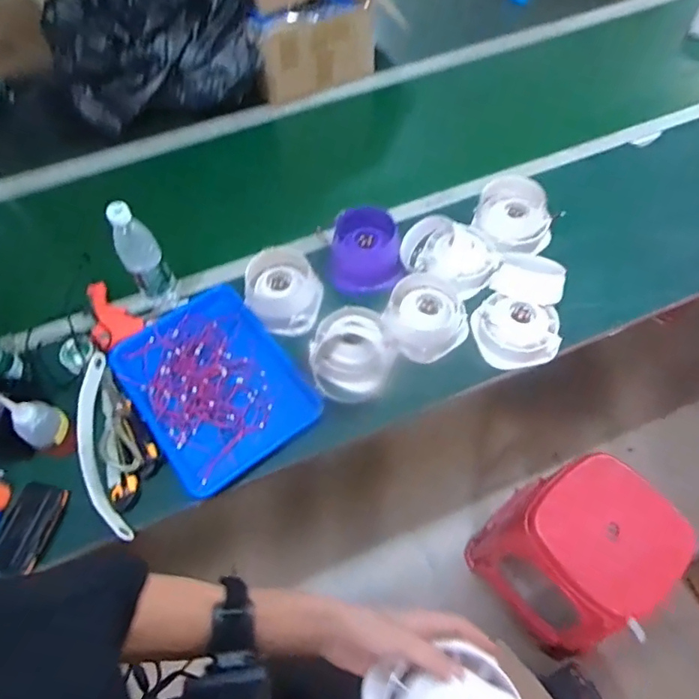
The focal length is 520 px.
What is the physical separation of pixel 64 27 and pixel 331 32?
1.866 feet

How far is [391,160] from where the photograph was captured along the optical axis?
118.1 cm

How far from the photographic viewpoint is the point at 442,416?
155.0 cm

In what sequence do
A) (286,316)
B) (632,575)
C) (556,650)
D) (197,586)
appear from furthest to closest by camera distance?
(556,650) → (632,575) → (286,316) → (197,586)

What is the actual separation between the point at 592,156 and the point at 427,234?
1.478 ft

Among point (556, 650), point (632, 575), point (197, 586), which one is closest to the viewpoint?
point (197, 586)

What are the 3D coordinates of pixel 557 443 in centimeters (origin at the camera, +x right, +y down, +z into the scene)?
(59.4, 26.9, 148.1)

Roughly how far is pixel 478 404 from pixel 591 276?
23.59 inches

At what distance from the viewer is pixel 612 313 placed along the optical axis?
95.3 centimetres

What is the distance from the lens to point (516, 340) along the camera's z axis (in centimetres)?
87.3

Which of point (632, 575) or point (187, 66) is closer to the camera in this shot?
point (632, 575)

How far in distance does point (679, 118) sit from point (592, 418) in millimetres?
783

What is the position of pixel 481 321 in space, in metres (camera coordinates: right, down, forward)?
(0.230, -0.049, 0.906)

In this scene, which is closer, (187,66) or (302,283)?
(302,283)

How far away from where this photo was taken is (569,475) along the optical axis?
3.558ft

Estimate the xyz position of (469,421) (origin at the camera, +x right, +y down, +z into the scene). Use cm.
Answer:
(35.3, 21.1, 153.0)

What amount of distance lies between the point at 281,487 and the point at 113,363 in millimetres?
851

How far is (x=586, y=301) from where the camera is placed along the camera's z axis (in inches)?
38.40

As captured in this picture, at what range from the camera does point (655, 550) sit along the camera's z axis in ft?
3.37

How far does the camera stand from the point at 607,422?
1487 millimetres

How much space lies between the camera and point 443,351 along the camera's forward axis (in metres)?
0.91

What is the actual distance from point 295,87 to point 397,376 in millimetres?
787
